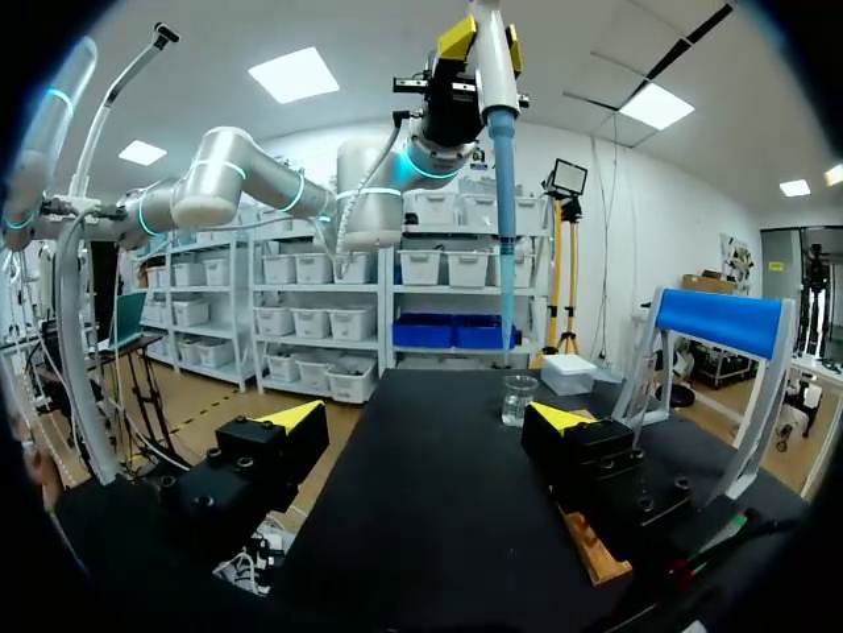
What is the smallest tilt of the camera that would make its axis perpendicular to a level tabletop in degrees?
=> Roughly 82°.
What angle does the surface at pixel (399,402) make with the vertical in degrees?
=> Roughly 90°.
